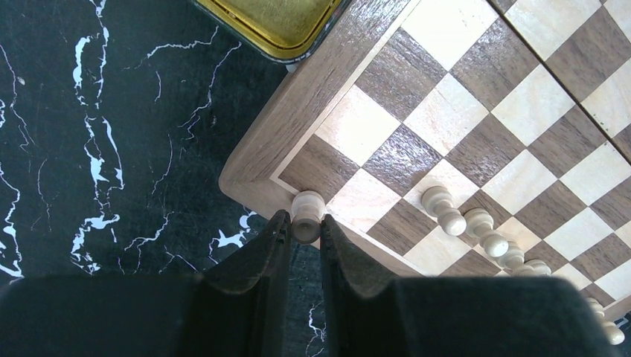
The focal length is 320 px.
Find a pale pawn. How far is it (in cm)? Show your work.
Location: (437, 200)
Edge pixels: (428, 189), (461, 234)
Span in the image = sqrt((461 - 428)^2 + (234 - 189)^2) = 56 px
Real span ≈ 2.9 cm
Distance from the camera = focal length * real span / span in the image = 320 * 2.9 / 56 = 16.6 cm
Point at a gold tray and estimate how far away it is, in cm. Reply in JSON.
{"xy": [283, 26], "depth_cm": 15.0}
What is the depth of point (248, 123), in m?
0.18
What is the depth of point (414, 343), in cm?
2.9
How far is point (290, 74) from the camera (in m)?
0.15
